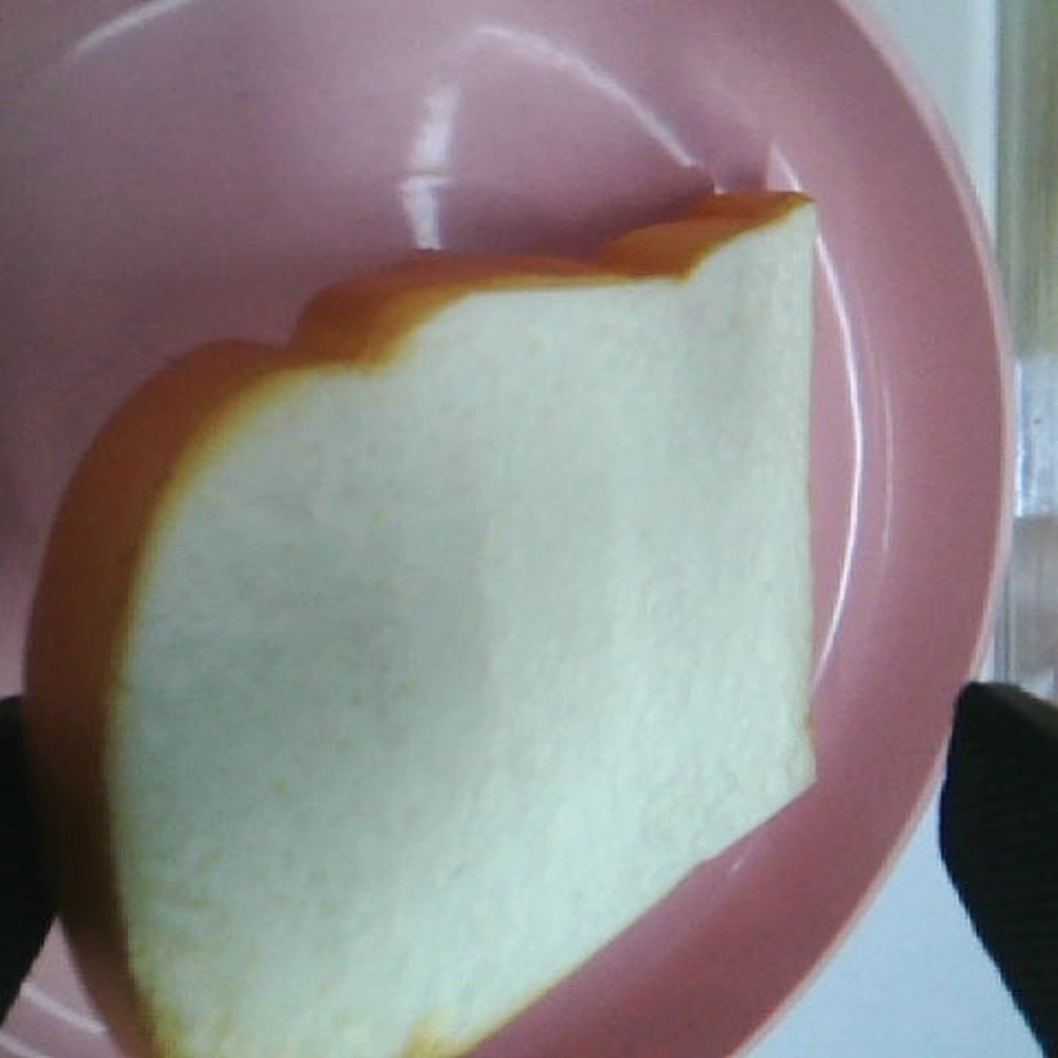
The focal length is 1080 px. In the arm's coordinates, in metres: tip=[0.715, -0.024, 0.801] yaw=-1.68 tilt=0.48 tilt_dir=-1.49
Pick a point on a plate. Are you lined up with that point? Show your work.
Plate: pixel (62, 192)
Going straight down, the gripper lands at: (330, 591)
Error right in the picture: about -0.034 m
Error up in the picture: about 0.060 m
Picture right, in the arm's axes = (cos(yaw), sin(yaw)) = (cos(-1.68), sin(-1.68)) = (-0.109, -0.994)
Picture up, in the arm's axes = (-sin(yaw), cos(yaw)) = (0.994, -0.109)
Move = error right * picture right + error up * picture up = -0.034 * (-0.109, -0.994) + 0.060 * (0.994, -0.109) = (0.063, 0.027) m
New position = tip + move = (0.715, -0.024) + (0.063, 0.027) = (0.778, 0.003) m
Length of the move = sqrt(0.063^2 + 0.027^2) = 0.069 m
Lined up (within 0.02 m)? 0.069 >= 0.02, so no
